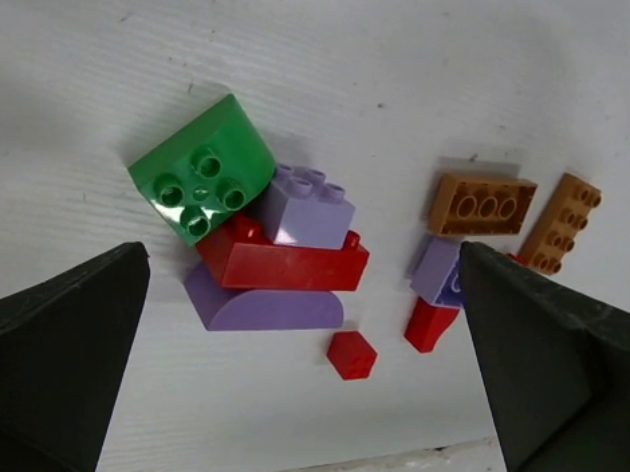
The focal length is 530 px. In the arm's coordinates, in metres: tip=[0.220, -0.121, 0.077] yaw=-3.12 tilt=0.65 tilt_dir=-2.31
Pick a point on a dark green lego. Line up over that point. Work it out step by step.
Dark green lego: pixel (213, 165)
Going straight down, the gripper lands at: (240, 191)
Error right in the picture ≈ -0.008 m
Error up in the picture ≈ 0.011 m
Picture right, in the arm's axes = (cos(yaw), sin(yaw)) = (cos(-3.12), sin(-3.12)) = (-1.000, -0.022)
Picture up, in the arm's axes = (-sin(yaw), cos(yaw)) = (0.022, -1.000)
Move = error right × picture right + error up × picture up = -0.008 × (-1.000, -0.022) + 0.011 × (0.022, -1.000) = (0.008, -0.011) m
Target = tip + move = (0.220, -0.121) + (0.008, -0.011) = (0.228, -0.132) m
Distance to move = √(0.008² + (-0.011)²) = 0.014 m
Lined up before the move (within 0.02 m)? 0.014 < 0.02, so yes
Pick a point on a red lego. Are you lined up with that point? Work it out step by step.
Red lego: pixel (240, 256)
Going straight down, the gripper lands at: (240, 191)
Error right in the picture ≈ -0.004 m
Error up in the picture ≈ -0.022 m
Picture right, in the arm's axes = (cos(yaw), sin(yaw)) = (cos(-3.12), sin(-3.12)) = (-1.000, -0.022)
Picture up, in the arm's axes = (-sin(yaw), cos(yaw)) = (0.022, -1.000)
Move = error right × picture right + error up × picture up = -0.004 × (-1.000, -0.022) + (-0.022) × (0.022, -1.000) = (0.004, 0.022) m
Target = tip + move = (0.220, -0.121) + (0.004, 0.022) = (0.224, -0.099) m
Distance to move = √(0.004² + 0.022²) = 0.022 m
Lined up (within 0.02 m)? 0.022 ≥ 0.02, so no
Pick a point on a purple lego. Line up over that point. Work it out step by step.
Purple lego: pixel (223, 309)
Going straight down, the gripper lands at: (240, 191)
Error right in the picture ≈ -0.012 m
Error up in the picture ≈ -0.043 m
Picture right, in the arm's axes = (cos(yaw), sin(yaw)) = (cos(-3.12), sin(-3.12)) = (-1.000, -0.022)
Picture up, in the arm's axes = (-sin(yaw), cos(yaw)) = (0.022, -1.000)
Move = error right × picture right + error up × picture up = -0.012 × (-1.000, -0.022) + (-0.043) × (0.022, -1.000) = (0.011, 0.043) m
Target = tip + move = (0.220, -0.121) + (0.011, 0.043) = (0.231, -0.078) m
Distance to move = √(0.011² + 0.043²) = 0.044 m
Lined up before the move (within 0.02 m)? 0.044 ≥ 0.02, so no
